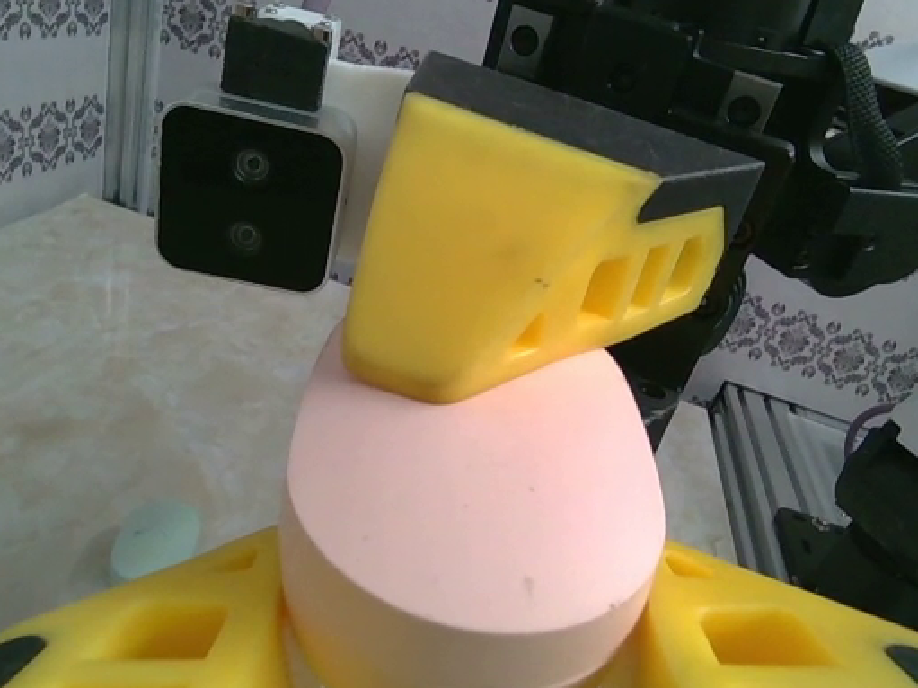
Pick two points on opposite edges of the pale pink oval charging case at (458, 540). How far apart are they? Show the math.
Physical size ≈ 3.7 cm
Edges: (280, 528), (660, 554)
Apparent size = √((660 - 280)² + (554 - 528)²) = 381 px
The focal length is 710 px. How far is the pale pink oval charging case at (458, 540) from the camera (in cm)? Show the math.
Depth = focal length × physical size / apparent size = 710 × 3.7 / 381 = 6.9 cm
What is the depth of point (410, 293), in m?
0.078
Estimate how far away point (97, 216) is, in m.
0.736
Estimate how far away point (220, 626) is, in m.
0.069
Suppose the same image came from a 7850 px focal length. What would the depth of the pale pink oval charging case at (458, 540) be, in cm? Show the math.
Depth = focal length × physical size / apparent size = 7850 × 3.7 / 381 = 76.2 cm
